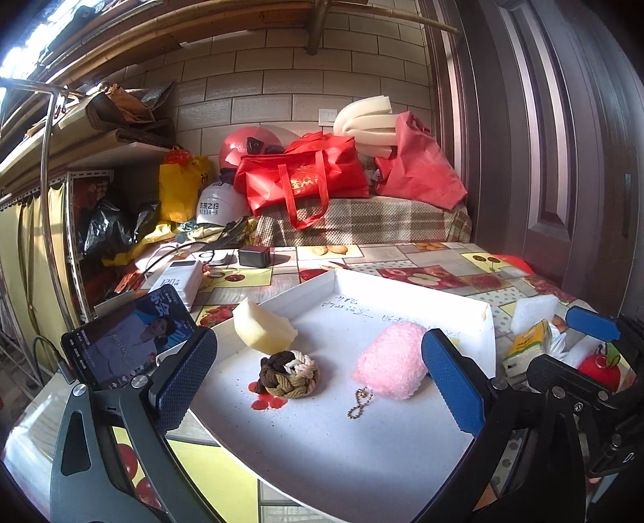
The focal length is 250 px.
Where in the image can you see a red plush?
(600, 372)

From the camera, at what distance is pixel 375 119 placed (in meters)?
0.73

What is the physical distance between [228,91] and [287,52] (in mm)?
329

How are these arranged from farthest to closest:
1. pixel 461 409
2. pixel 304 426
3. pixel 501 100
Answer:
pixel 501 100
pixel 304 426
pixel 461 409

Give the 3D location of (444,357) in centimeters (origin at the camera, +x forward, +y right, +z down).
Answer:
(8.7, 5.1, 3.8)

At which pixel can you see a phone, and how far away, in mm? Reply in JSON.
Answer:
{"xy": [129, 338], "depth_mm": 187}

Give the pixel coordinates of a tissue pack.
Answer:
(527, 346)

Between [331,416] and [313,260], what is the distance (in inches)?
16.47

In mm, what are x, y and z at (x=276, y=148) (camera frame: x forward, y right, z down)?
(820, -153, -421)

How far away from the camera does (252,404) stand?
0.18 m

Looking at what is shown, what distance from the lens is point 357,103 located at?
28.93 inches

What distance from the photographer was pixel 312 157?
2.377 feet

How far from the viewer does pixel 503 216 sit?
0.76 meters

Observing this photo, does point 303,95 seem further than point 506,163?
Yes

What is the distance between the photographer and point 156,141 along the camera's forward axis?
712mm

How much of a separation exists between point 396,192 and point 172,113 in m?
1.12

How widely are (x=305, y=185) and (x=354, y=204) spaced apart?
0.17 metres

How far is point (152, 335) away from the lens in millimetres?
211

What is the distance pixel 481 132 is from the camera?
0.68 meters

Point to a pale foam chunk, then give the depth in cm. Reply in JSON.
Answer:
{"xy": [262, 328], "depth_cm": 22.4}

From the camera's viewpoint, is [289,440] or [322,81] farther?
[322,81]

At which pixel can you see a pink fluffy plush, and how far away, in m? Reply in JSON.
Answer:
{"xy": [393, 364], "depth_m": 0.206}

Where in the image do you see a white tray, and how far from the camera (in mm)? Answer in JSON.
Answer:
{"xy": [411, 290], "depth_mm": 329}
